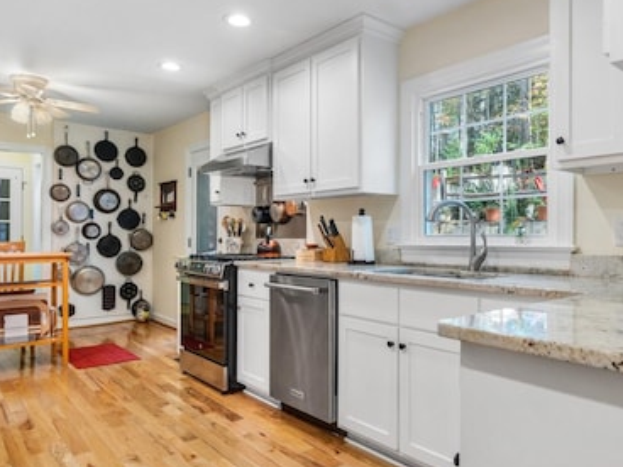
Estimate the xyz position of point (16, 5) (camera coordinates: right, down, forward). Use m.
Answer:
(-1.67, -1.30, 2.94)

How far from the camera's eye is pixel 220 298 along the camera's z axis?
11.2 ft

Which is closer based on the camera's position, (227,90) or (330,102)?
(330,102)

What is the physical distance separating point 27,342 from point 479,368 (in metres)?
4.20

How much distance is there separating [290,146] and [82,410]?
7.01 feet

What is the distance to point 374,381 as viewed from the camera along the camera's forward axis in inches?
92.7

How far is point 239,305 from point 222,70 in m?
1.88

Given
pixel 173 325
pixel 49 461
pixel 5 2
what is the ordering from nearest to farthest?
pixel 49 461
pixel 5 2
pixel 173 325

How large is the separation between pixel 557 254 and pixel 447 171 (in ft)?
2.81

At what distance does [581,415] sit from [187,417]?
2608mm

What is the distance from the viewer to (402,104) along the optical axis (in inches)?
120

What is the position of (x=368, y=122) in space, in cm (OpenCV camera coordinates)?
(35, -67, 294)

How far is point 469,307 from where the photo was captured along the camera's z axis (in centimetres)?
192

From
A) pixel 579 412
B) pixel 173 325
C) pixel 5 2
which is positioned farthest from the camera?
pixel 173 325

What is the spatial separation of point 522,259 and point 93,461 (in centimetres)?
231

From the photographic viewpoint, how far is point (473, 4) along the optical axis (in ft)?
8.71

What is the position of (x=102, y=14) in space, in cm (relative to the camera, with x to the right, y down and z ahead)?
(-123, -130, 302)

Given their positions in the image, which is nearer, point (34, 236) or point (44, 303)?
point (44, 303)

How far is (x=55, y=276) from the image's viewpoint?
4633mm

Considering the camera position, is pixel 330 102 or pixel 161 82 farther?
pixel 161 82

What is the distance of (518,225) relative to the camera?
251 centimetres

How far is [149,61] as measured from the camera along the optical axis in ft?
12.5

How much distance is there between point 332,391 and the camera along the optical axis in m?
2.58
